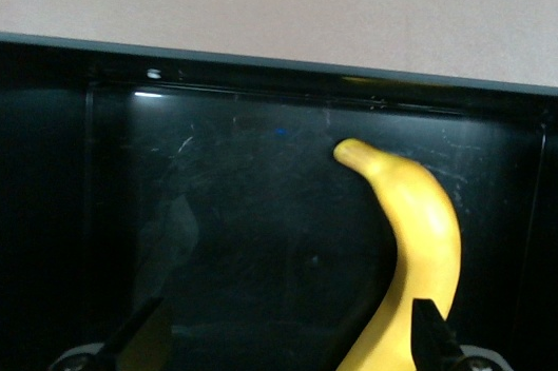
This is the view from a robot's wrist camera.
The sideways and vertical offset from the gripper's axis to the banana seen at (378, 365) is 4.8 cm right and 6.7 cm down.
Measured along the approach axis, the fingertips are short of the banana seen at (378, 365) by 8.0 cm.
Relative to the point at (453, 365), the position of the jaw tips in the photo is higher.
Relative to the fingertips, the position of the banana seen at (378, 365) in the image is lower.
